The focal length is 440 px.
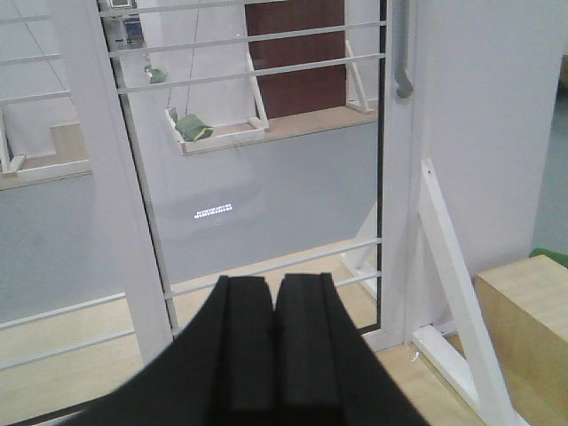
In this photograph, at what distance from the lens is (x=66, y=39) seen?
77.0cm

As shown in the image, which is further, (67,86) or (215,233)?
(215,233)

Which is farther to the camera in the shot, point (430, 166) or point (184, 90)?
point (430, 166)

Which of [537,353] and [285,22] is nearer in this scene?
[285,22]

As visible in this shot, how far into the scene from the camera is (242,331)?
0.09 meters

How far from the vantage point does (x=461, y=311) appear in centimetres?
106.4

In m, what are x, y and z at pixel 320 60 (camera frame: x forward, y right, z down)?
(0.947, 0.093, -0.285)

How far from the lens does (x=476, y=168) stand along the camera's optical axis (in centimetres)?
116.2

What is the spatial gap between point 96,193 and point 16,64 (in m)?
0.27

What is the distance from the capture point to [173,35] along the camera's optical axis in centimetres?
83.2

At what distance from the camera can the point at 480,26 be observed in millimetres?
1018

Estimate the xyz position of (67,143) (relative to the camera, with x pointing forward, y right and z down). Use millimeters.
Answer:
(852, -405, -97)

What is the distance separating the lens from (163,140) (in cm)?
88.4

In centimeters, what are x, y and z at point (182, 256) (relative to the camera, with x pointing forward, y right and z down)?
(100.9, -21.7, 14.5)

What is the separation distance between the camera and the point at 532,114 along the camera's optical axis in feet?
3.80

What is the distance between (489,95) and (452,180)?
0.23m

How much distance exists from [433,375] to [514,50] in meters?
0.85

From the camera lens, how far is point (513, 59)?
1.08 metres

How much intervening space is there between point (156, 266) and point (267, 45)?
0.53m

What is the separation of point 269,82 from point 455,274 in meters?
0.63

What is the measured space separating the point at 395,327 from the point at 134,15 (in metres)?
1.05
